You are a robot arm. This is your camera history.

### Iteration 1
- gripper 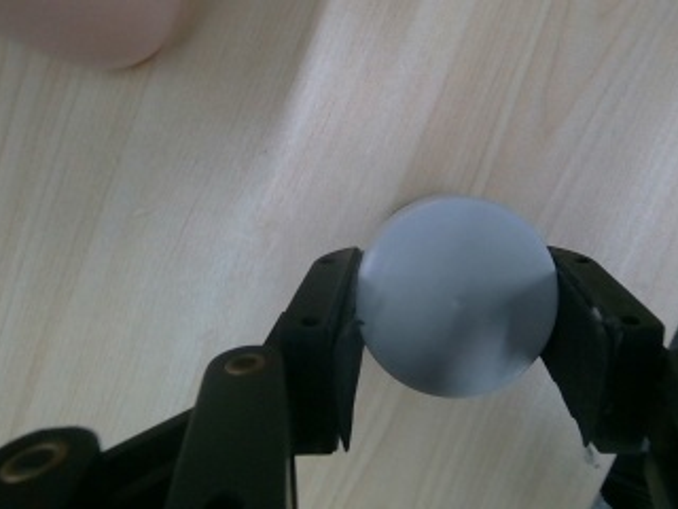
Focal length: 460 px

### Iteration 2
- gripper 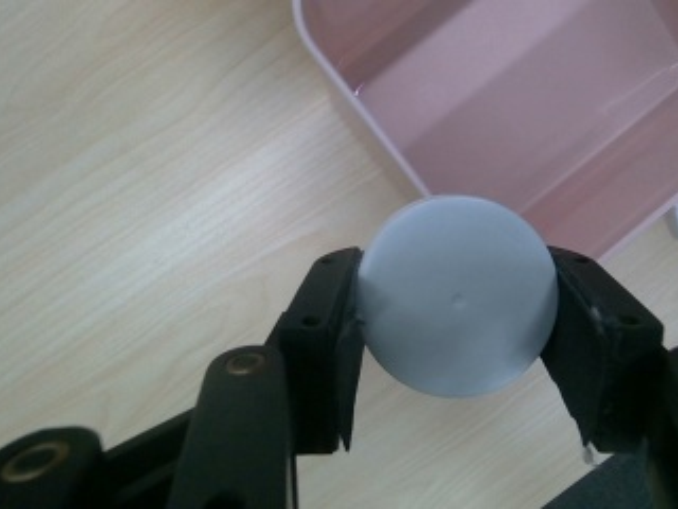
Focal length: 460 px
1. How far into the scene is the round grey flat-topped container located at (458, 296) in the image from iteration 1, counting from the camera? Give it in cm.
I'd estimate 8.9 centimetres.
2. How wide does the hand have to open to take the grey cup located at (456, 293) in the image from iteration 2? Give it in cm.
It measures about 4.0 centimetres.
